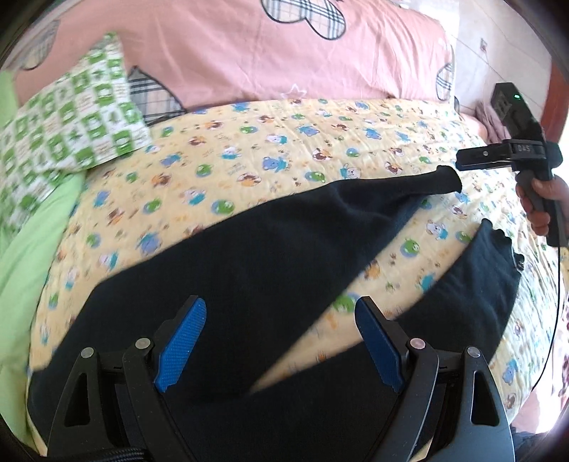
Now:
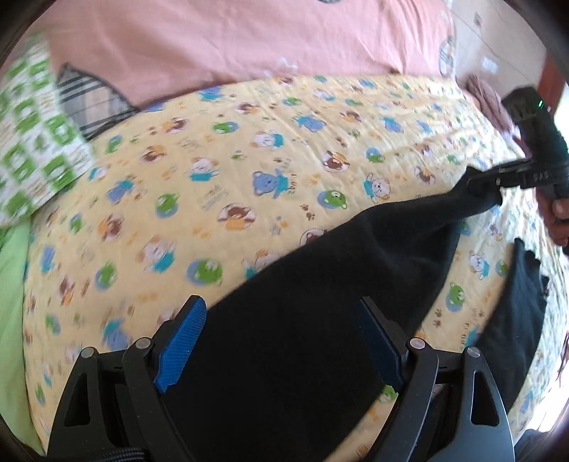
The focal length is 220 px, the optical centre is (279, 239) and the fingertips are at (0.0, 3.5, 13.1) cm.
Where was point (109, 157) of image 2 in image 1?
[163, 140]
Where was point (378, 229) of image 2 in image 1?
[343, 191]
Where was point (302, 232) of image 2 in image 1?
[290, 192]
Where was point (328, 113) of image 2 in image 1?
[323, 125]
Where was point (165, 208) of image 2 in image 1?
[202, 172]
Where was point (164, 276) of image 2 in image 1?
[195, 207]
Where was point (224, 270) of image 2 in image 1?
[235, 207]
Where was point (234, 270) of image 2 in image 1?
[241, 207]
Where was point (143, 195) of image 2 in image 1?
[187, 164]
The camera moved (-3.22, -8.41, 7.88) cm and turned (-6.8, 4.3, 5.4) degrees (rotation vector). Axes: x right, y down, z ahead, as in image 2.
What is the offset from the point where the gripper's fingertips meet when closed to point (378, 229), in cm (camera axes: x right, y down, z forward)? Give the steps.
In image 1: (343, 191)
Lens distortion: small
Without the rotation = (343, 191) rotated by (6.8, -4.3, -5.4) degrees = (321, 159)
Disparity in y = 159 - 229 = -70 px
Pixels from centre = 159 - 239 = -80 px
Depth = (focal length * move down - pixels from centre * move ahead) / disparity = (220 * (-8.41) - (-80) * 7.88) / (-70) = (-1850.2 - (-630.4)) / (-70) = -1219.8 / (-70) = 17.4 cm
Right of the camera: about 8.4 cm
Down from the camera: about -0.8 cm
Offset = (right, down, depth) - fingertips = (8.4, -0.8, 17.4) - (0.0, 3.5, 13.1) = (8.4, -4.3, 4.3) cm
Between the fingers? no
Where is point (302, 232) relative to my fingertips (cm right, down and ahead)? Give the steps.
In image 1: (290, 192)
Lens distortion: small
Without the rotation = (290, 192) rotated by (6.8, -4.3, -5.4) degrees = (268, 164)
Disparity in y = 164 - 232 = -68 px
Pixels from centre = 164 - 239 = -75 px
Depth = (focal length * move down - pixels from centre * move ahead) / disparity = (220 * (-8.41) - (-75) * 7.88) / (-68) = (-1850.2 - (-591)) / (-68) = -1259.2 / (-68) = 18.5 cm
Right of the camera = (x - centre x) * depth / focal length = (302 - 279) * 18.5 / 220 = 1.9 cm
Down from the camera = (y - centre y) * depth / focal length = (232 - 239) * 18.5 / 220 = -0.6 cm
Offset = (right, down, depth) - fingertips = (1.9, -0.6, 18.5) - (0.0, 3.5, 13.1) = (1.9, -4.1, 5.4) cm
Between the fingers? no
